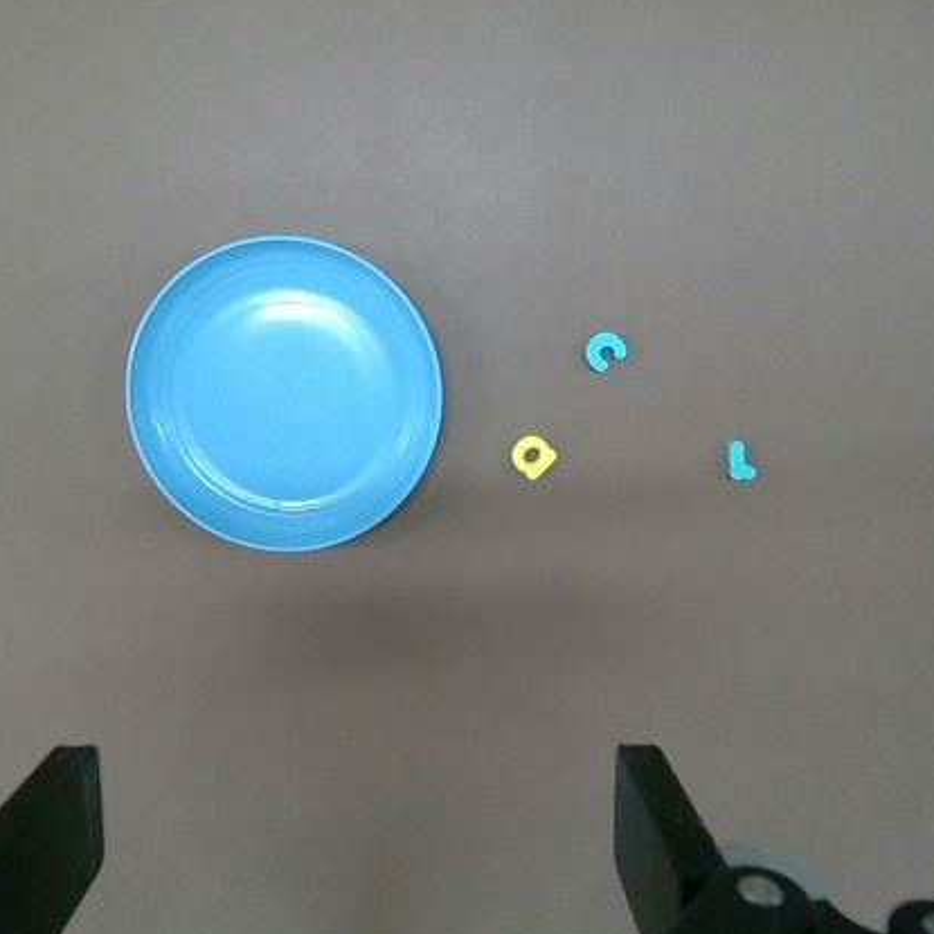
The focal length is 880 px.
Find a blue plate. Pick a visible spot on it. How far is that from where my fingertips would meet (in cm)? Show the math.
Where the fingertips would meet: at (361, 762), depth ≈ 16.4 cm
Blue plate: at (282, 383), depth ≈ 55.9 cm
Ahead = object depth - fingertip depth = 55.9 - 16.4 = 39.5 cm
Right of the fingertips ≈ -7.5 cm
Down from the fingertips ≈ -9.4 cm
Straight-line distance = sqrt(ahead^2 + right^2 + down^2) = sqrt(39.5^2 + (-7.5)^2 + (-9.4)^2) = 41.3 cm
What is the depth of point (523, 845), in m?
0.609
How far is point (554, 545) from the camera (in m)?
0.576
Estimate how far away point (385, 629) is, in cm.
58.8
